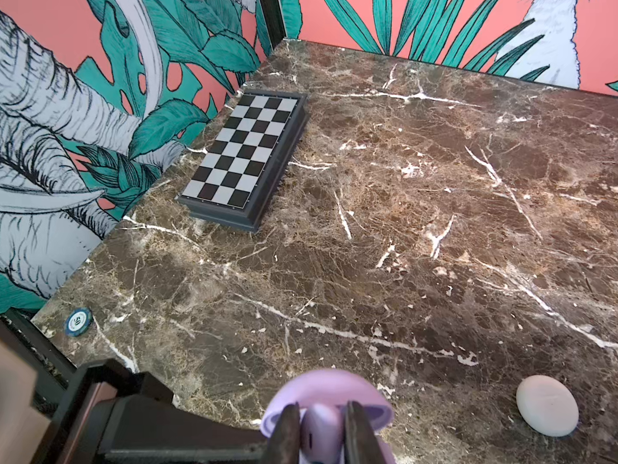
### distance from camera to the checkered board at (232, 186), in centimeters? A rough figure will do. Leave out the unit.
44

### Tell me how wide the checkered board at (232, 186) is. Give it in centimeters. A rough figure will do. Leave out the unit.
13

